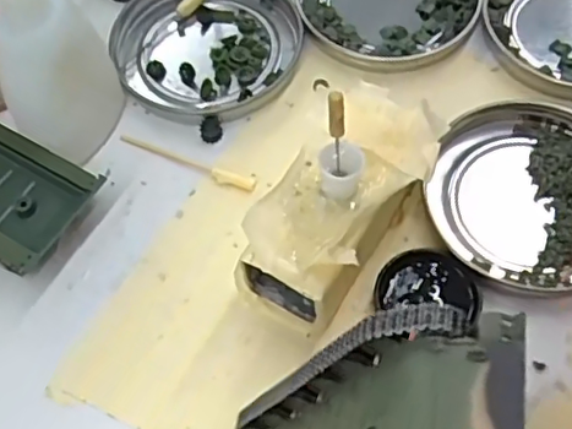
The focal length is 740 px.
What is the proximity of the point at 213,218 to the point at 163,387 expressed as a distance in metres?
0.066

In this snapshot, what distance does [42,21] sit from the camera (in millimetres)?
246

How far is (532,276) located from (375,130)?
76 mm

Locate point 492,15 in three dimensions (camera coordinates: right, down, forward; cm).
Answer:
(8.9, -8.6, 31.6)

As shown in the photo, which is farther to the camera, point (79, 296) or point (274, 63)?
point (274, 63)

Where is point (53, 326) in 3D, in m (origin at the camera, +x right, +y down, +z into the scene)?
(-0.082, 0.039, 0.260)

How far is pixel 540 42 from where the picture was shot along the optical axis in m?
0.311

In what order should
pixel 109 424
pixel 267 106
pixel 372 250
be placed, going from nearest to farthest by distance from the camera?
pixel 109 424
pixel 372 250
pixel 267 106

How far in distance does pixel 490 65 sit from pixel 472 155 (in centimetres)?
4.7

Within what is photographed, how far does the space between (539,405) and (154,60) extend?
0.203 meters

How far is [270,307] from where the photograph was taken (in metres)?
0.258

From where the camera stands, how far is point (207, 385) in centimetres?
24.8

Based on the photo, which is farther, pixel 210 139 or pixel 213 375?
pixel 210 139

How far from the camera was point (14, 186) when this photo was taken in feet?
0.919

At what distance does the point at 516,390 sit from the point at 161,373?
0.513ft

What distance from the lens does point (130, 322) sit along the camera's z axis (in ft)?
0.853

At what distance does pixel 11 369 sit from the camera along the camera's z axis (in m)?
0.253

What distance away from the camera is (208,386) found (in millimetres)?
247

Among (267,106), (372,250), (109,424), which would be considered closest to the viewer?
(109,424)

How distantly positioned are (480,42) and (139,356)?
0.186 m

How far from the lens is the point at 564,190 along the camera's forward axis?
272 millimetres

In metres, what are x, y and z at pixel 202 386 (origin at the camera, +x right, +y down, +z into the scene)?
(-0.028, 0.058, 0.248)
